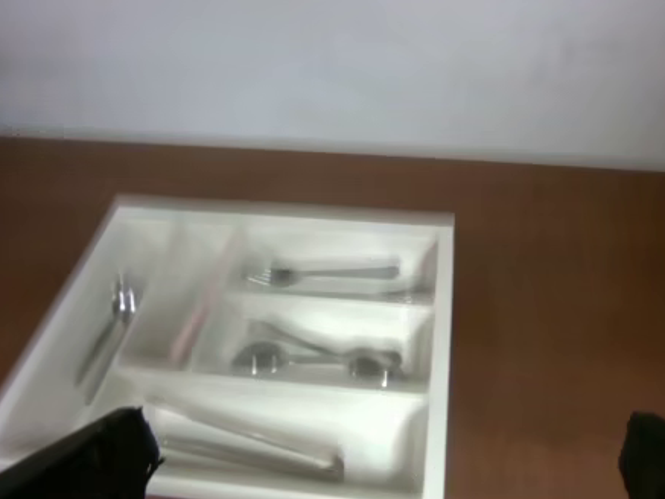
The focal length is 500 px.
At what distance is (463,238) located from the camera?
63.9 cm

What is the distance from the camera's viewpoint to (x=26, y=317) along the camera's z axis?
63.8 cm

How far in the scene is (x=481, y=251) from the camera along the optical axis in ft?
2.044

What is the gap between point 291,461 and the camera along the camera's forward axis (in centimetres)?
48.5

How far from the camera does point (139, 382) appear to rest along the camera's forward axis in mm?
538

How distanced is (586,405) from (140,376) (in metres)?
0.463

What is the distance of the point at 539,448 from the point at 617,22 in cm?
48.4

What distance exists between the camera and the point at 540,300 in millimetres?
567

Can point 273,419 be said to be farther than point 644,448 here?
Yes

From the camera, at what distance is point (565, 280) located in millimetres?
580

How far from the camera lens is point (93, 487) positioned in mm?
82

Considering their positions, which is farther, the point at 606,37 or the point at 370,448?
the point at 606,37

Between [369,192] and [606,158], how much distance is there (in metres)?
0.354

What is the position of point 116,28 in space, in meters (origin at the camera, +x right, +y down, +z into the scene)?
(-0.284, -0.294, 0.685)

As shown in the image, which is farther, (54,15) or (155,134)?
(155,134)

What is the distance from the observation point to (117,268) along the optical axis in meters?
0.649

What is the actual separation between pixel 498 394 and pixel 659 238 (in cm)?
32.0

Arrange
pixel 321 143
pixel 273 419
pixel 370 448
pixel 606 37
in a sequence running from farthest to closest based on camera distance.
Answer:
pixel 321 143 → pixel 606 37 → pixel 273 419 → pixel 370 448

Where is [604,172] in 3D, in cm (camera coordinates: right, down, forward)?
(40.1, -11.3, 68.8)

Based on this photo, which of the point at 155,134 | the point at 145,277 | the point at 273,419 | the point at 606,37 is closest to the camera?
the point at 273,419

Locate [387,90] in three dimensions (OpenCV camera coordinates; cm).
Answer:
(7.7, -21.8, 67.6)

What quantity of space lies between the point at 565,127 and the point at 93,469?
717 mm

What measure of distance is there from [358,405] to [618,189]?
486 millimetres
